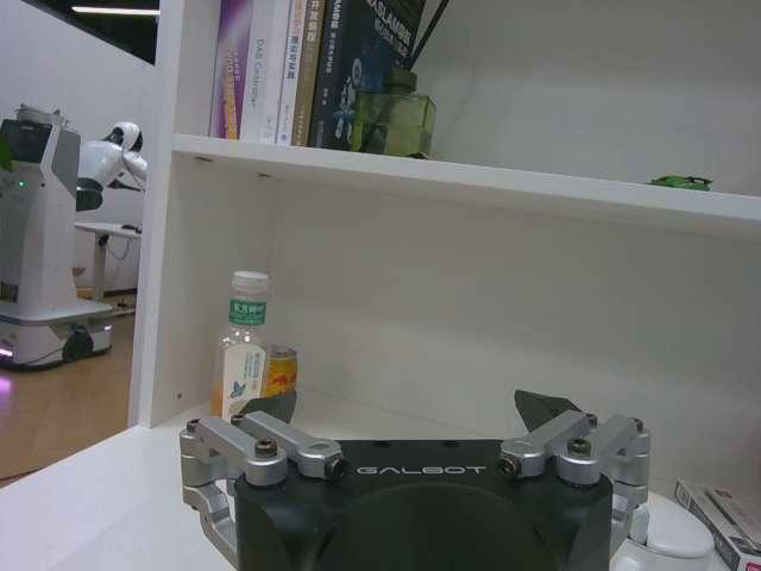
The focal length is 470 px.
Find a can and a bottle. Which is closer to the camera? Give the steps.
Can: at (283, 359), depth ≈ 61.2 cm
Bottle: at (241, 347), depth ≈ 51.8 cm
Comparison: 51.8 < 61.2
Closer: bottle
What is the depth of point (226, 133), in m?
0.556
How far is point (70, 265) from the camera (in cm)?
255.9
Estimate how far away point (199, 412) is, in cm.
61.5
